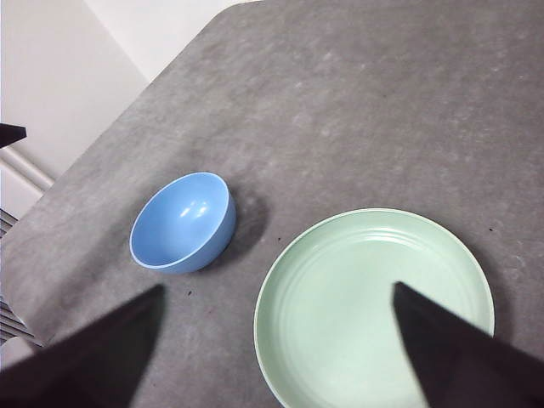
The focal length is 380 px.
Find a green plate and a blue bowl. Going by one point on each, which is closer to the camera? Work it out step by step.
Green plate: pixel (329, 348), depth ≈ 33.4 cm
Blue bowl: pixel (184, 227), depth ≈ 50.2 cm
Comparison: 33.4 < 50.2
Closer to the camera: green plate
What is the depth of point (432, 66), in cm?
50.0
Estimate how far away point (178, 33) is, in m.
1.07
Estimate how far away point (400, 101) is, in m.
0.49
